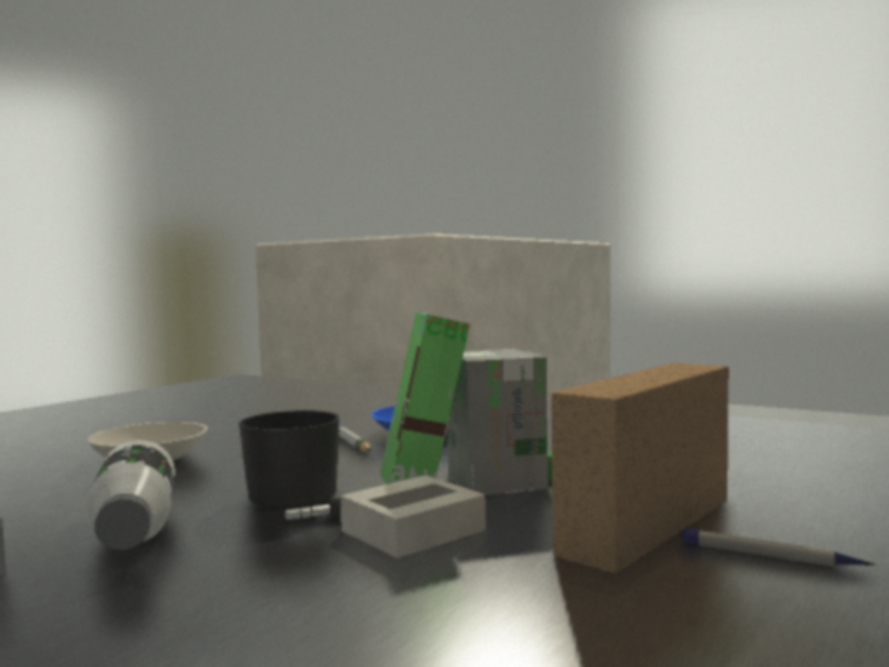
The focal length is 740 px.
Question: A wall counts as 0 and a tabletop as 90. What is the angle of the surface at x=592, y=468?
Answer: 0°

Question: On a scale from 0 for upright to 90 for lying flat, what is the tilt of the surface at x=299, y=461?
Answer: 4°

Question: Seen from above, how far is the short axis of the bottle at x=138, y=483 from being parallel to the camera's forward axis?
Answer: 72°

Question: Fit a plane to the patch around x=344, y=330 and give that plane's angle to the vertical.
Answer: 0°

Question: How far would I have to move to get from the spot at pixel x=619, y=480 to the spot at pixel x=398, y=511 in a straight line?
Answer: 13.3 cm

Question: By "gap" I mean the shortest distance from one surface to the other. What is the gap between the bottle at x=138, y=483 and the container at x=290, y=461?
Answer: 4.9 cm

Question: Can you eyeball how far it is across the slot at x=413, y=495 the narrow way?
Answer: 2.6 cm

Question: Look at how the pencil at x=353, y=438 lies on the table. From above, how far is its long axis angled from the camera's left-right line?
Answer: 66°

